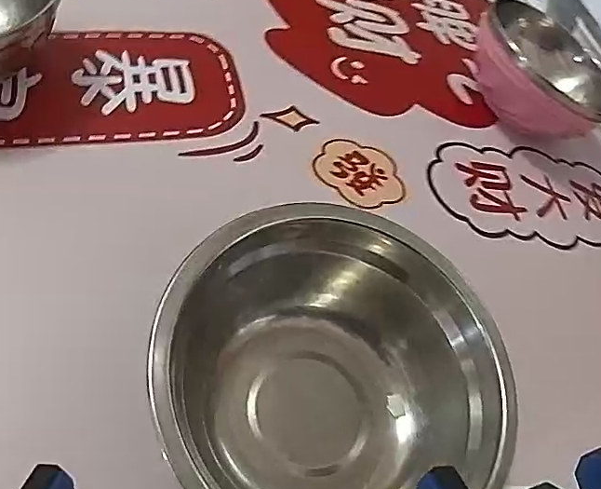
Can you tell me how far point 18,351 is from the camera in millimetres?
215

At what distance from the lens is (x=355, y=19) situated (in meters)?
0.422

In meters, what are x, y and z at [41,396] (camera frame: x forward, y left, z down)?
(0.209, 0.105, 0.060)

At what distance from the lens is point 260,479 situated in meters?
0.222

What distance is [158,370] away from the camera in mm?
183

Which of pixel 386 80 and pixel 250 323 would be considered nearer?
pixel 250 323

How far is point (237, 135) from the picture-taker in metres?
0.316

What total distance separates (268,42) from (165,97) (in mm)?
94

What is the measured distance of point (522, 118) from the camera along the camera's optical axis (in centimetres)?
39.0

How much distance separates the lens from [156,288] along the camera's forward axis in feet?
0.826

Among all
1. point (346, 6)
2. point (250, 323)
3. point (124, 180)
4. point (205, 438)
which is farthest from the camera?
point (346, 6)

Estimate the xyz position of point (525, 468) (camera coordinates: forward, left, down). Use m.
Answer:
(0.270, -0.122, 0.113)

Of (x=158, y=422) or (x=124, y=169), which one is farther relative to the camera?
(x=124, y=169)

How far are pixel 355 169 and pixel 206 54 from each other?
118 millimetres

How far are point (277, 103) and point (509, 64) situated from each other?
164mm

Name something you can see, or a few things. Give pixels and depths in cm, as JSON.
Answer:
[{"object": "wide steel bowl", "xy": [331, 391], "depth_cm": 25.3}]

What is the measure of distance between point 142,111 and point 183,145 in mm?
33

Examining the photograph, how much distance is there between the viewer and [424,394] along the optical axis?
25.8 centimetres
